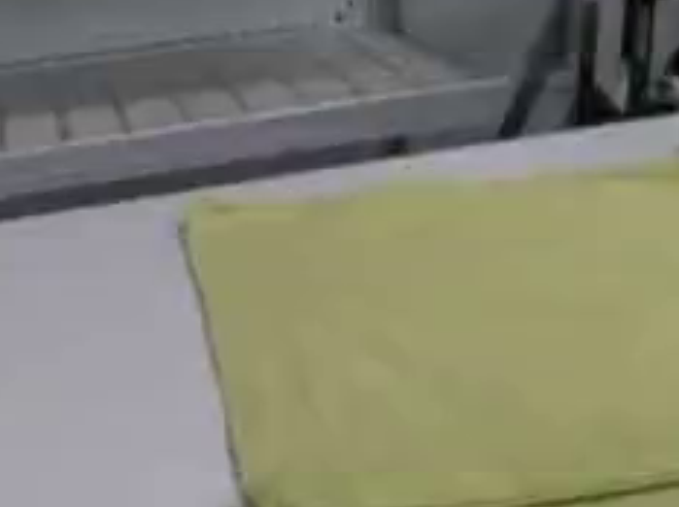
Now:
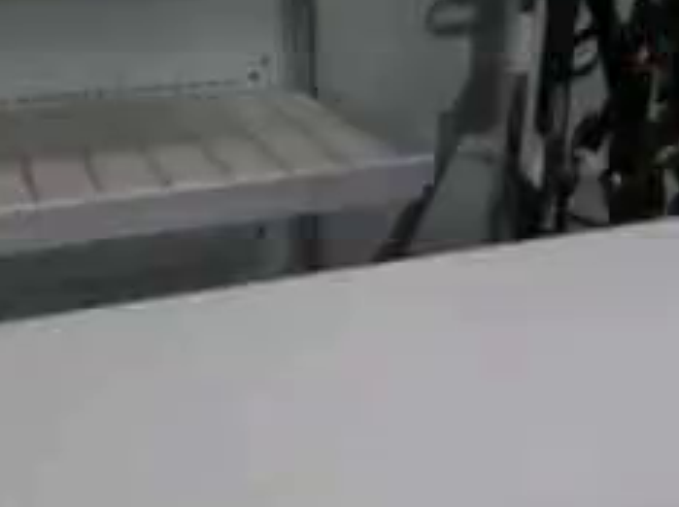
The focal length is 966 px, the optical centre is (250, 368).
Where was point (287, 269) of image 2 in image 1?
hidden
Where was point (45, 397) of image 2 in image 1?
[127, 254]
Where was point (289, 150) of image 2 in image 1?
[370, 79]
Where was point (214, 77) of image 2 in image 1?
[300, 21]
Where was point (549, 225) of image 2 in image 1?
hidden
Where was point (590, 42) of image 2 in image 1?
out of view
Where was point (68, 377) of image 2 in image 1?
[148, 240]
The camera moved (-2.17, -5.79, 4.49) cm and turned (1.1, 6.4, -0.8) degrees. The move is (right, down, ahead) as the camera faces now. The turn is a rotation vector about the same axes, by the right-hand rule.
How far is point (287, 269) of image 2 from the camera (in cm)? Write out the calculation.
Same point in image 1: hidden, so can't triangulate
Depth by eye ≈ 127.5 cm
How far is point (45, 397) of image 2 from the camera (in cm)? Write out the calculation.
Same point in image 1: (127, 254)
Lens distortion: small
Without the rotation = (127, 254) rotated by (-1.1, -6.4, 0.8) degrees = (17, 268)
Parallax in y = 268 − 397 = -129 px
Pixels from centre = 268 − 368 = -100 px
Depth = (focal length × move down − pixels from centre × move ahead) ÷ parallax = (966 × (-5.79) − (-100) × 4.49) ÷ (-129) = (-5593.14 − (-449)) ÷ (-129) = -5144.14 ÷ (-129) = 39.9 cm
